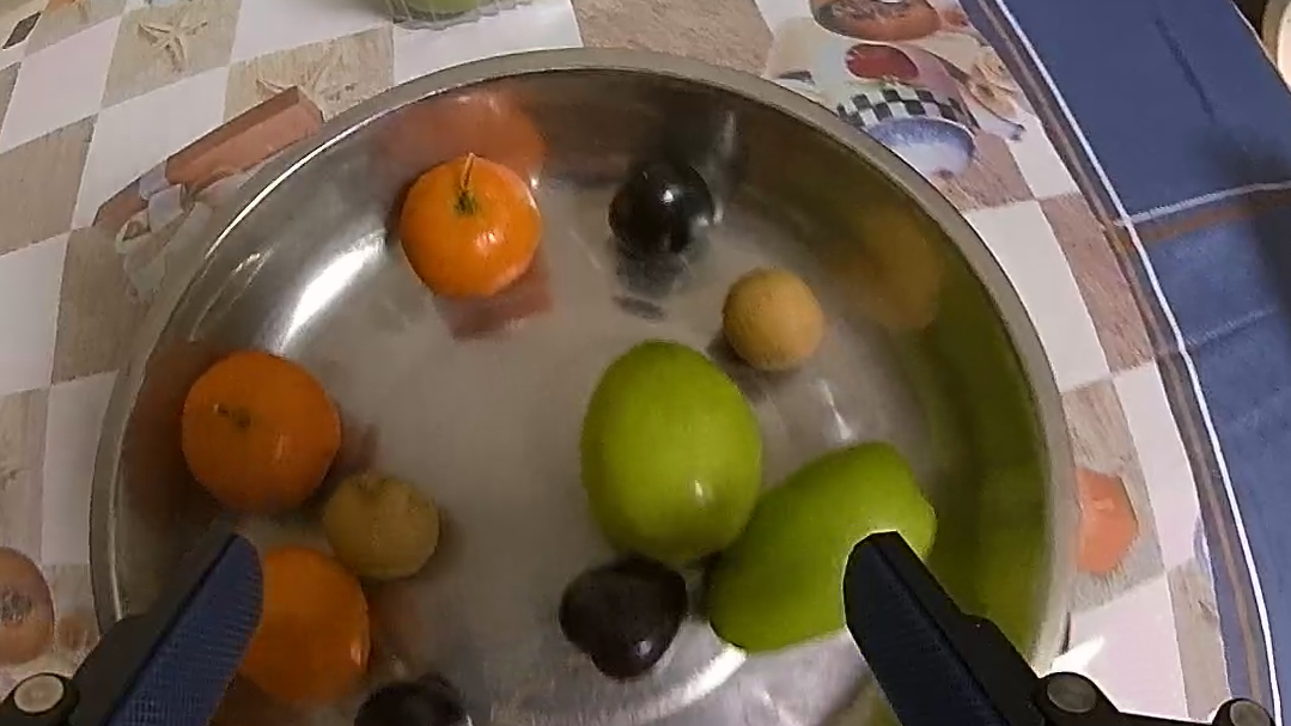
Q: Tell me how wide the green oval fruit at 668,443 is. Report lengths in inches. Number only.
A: 1.5
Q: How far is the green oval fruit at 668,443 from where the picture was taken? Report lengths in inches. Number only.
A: 5.7
